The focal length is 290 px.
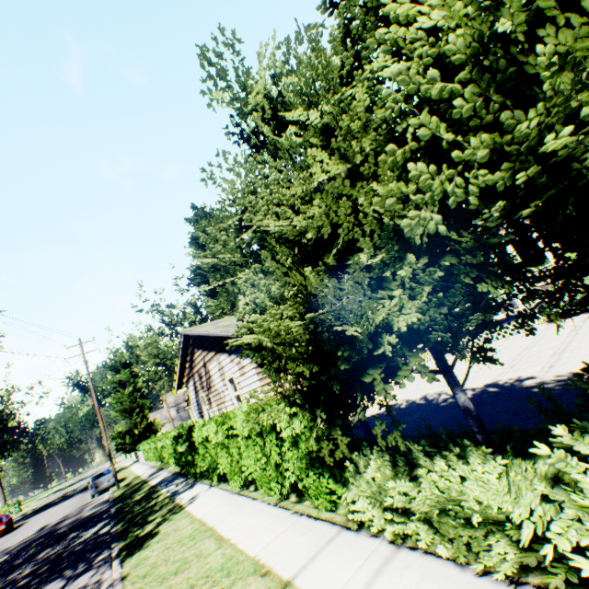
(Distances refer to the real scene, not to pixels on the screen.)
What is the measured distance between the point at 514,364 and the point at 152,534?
40.0 feet

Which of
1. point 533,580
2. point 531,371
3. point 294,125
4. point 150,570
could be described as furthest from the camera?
point 531,371

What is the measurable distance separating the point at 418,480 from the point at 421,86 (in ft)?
14.4

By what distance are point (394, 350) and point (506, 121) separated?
228cm

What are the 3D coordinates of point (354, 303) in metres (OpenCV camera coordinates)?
(0.63, 0.09, 3.06)

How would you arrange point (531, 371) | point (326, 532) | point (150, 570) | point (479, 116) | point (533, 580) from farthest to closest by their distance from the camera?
point (531, 371) → point (150, 570) → point (326, 532) → point (533, 580) → point (479, 116)

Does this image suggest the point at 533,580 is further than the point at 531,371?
No

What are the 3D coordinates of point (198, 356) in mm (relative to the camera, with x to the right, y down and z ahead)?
(-5074, 3278, 15539)

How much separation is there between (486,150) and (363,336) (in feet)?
6.34

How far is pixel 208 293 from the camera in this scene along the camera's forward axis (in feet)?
85.6

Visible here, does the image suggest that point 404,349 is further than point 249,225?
No

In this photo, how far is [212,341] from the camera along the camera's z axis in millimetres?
13469

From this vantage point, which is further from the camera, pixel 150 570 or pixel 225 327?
pixel 225 327

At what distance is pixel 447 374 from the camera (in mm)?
3719

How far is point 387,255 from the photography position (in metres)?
3.08

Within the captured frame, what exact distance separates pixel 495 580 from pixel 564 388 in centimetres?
521

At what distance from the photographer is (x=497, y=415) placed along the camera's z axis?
256 inches

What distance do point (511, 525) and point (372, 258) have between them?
10.2 feet

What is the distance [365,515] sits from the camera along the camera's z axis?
14.7 feet

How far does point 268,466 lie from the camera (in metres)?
7.44

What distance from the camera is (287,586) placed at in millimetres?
4062

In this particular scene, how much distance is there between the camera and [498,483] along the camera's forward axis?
10.8ft

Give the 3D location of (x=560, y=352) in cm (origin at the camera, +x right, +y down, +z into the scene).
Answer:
(776, 170, 858)
